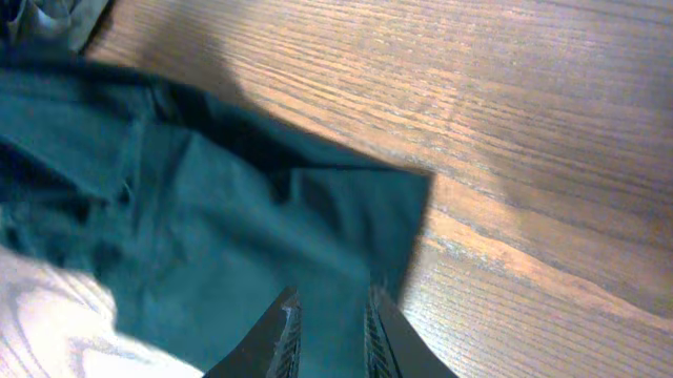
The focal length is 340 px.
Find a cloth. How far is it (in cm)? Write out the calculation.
Pixel: (174, 195)
Edge pixels: (137, 337), (226, 104)
Apparent size = √((226 - 137)² + (337 - 104)²) = 249 px
Actual size ≈ 21.9 cm
Depth = focal length × actual size / apparent size = 340 × 21.9 / 249 = 29.9 cm
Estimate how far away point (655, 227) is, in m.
0.203
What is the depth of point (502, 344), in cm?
21.5
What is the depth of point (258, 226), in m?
0.273
